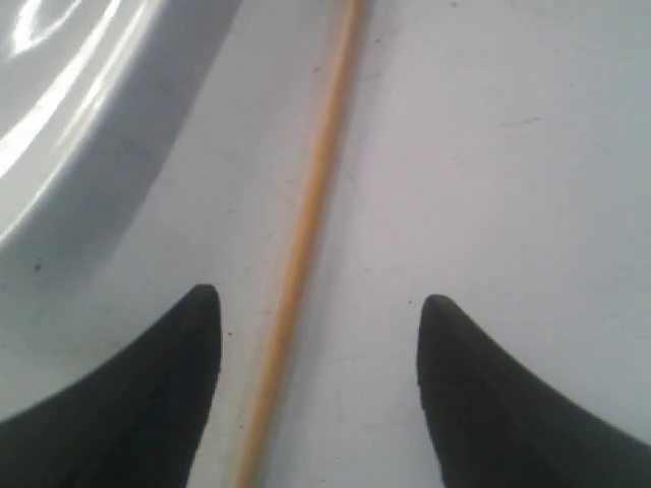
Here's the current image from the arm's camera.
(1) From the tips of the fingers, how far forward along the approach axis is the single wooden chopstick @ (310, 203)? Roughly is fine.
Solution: 2 inches
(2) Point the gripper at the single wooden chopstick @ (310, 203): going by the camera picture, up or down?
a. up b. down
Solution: a. up
